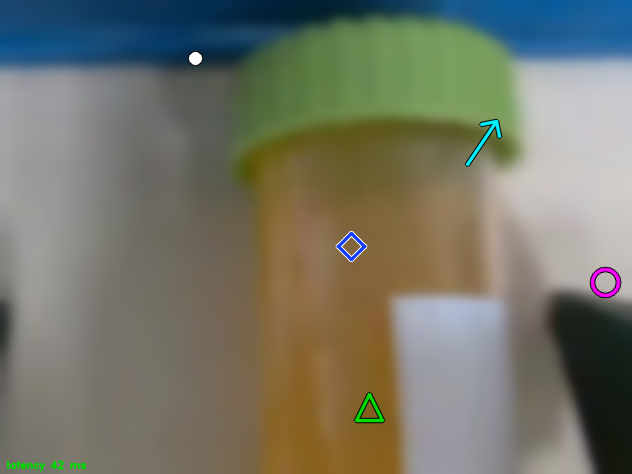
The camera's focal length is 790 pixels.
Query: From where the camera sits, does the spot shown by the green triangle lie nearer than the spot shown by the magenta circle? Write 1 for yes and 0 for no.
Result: 1
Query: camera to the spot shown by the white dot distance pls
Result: about 4.3 inches
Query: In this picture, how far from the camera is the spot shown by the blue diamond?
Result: about 3.4 inches
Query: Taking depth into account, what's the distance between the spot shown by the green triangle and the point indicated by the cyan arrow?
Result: about 1.4 inches
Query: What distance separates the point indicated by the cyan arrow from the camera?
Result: about 3.6 inches
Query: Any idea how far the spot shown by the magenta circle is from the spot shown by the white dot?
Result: about 2.6 inches
